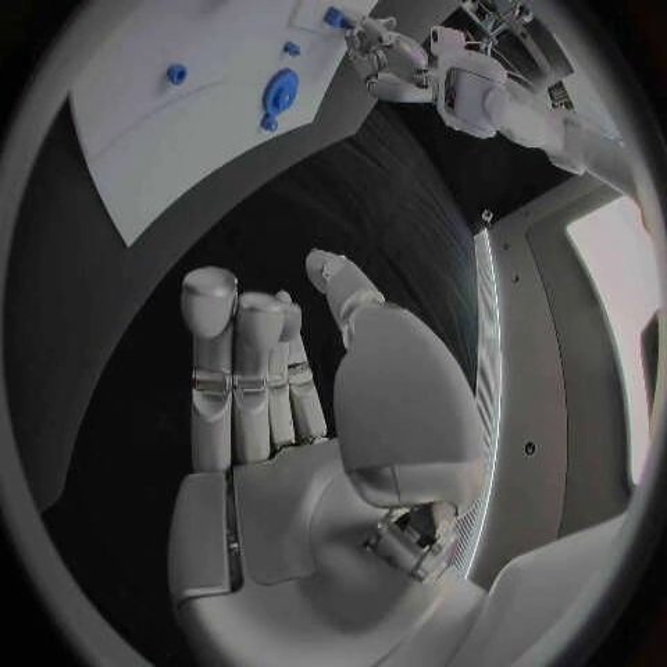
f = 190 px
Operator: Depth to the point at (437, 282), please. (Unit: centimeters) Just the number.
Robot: 116.4
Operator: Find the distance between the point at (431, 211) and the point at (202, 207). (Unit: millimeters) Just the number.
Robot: 1801
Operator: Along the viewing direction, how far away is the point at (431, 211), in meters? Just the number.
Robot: 1.423
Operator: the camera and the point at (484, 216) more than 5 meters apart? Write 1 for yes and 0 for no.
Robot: 0
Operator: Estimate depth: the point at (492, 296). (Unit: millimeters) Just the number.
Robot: 1446
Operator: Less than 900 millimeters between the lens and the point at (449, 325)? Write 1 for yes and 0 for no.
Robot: 0
